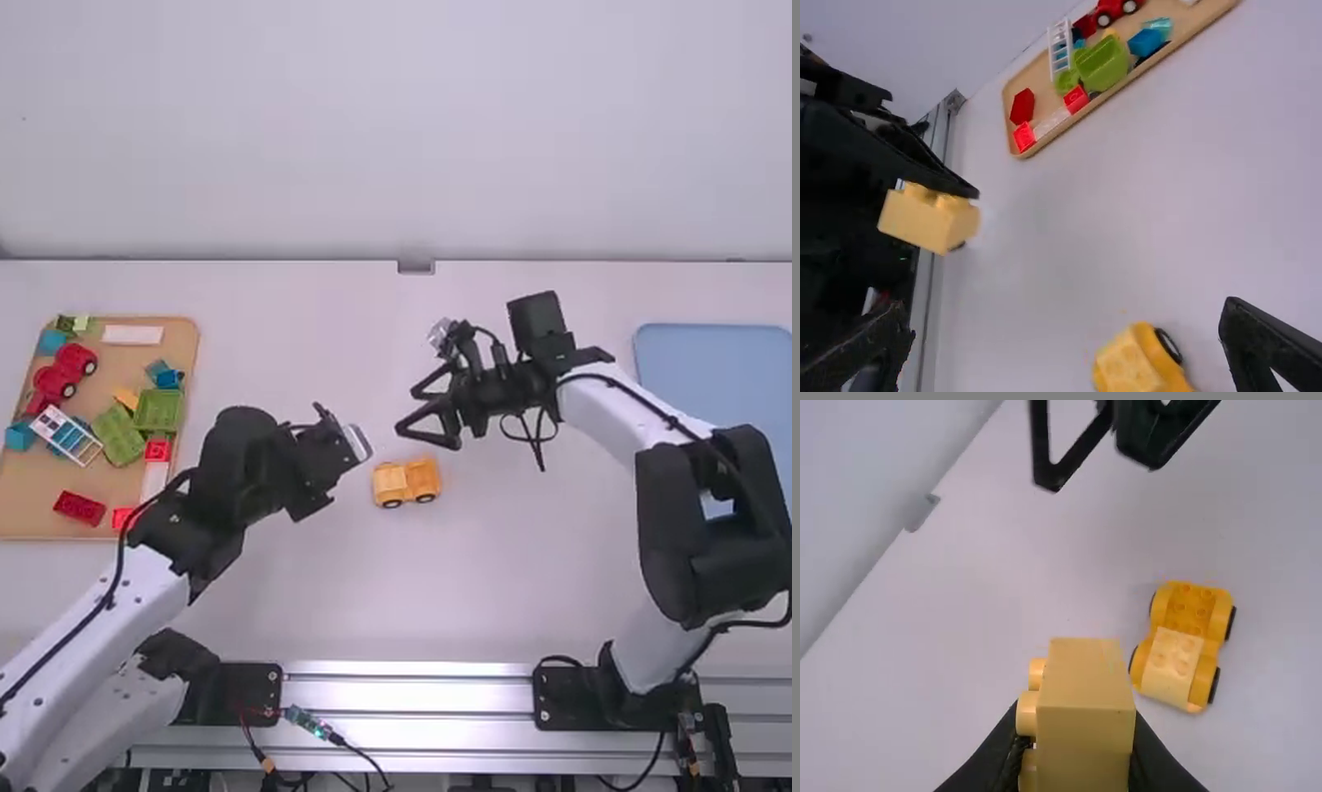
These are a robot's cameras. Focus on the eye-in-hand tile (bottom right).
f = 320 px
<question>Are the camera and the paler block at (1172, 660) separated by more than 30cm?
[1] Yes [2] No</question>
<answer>2</answer>
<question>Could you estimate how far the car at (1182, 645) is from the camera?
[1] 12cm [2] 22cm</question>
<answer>2</answer>
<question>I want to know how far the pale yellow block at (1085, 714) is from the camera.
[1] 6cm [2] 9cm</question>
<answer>1</answer>
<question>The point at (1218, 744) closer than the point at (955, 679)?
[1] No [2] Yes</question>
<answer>2</answer>
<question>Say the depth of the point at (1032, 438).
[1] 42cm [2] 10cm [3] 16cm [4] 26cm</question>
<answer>3</answer>
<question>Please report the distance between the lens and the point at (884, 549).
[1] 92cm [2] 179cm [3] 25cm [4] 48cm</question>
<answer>4</answer>
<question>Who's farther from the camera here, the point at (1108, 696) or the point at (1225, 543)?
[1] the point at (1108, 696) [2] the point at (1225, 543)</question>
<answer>2</answer>
